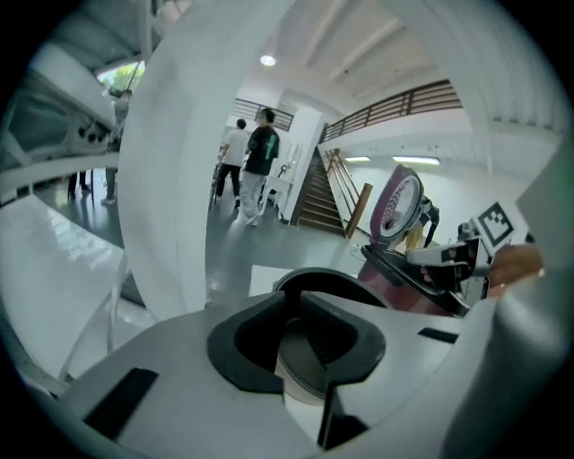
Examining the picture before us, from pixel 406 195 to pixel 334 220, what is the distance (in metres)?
2.84

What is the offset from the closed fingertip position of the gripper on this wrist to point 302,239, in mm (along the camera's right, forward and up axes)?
(194, 2122, -154)

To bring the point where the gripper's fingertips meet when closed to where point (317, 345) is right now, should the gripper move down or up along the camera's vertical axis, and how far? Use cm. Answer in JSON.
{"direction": "down", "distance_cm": 3.1}

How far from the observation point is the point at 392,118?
6.479ft

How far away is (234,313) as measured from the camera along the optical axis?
68 mm

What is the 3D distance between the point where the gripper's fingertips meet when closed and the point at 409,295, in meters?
0.32

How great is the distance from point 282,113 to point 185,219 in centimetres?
611.5

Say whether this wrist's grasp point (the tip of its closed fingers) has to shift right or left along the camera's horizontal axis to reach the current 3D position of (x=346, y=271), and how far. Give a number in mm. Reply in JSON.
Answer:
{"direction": "right", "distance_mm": 758}

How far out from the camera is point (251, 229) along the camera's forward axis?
204.7 cm

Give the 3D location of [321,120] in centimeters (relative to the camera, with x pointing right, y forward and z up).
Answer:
(52.1, 190.2, 180.4)

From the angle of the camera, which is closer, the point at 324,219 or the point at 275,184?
the point at 275,184

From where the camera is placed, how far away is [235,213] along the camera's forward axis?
7.900 feet

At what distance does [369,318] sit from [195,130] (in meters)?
0.46

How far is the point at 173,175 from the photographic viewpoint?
25.2cm

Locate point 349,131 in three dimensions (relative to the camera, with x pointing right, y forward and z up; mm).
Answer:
(1887, 3613, 3097)

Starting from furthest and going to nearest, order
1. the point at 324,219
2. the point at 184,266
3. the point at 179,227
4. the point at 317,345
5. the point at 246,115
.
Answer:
1. the point at 246,115
2. the point at 324,219
3. the point at 184,266
4. the point at 179,227
5. the point at 317,345

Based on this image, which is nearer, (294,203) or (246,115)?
(294,203)

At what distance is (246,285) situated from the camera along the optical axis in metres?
1.11

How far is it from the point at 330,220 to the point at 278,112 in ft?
15.79

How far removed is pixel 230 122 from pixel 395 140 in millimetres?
5435

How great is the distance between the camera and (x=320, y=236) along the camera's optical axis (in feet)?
8.46

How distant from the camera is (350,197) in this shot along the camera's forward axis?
3135mm

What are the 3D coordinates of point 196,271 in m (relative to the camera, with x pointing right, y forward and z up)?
(-0.409, 0.507, -0.192)

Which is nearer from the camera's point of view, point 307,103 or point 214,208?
point 214,208

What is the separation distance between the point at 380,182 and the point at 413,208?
391.7 centimetres

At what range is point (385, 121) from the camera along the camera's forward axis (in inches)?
84.45

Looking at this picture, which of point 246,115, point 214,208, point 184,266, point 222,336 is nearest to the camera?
point 222,336
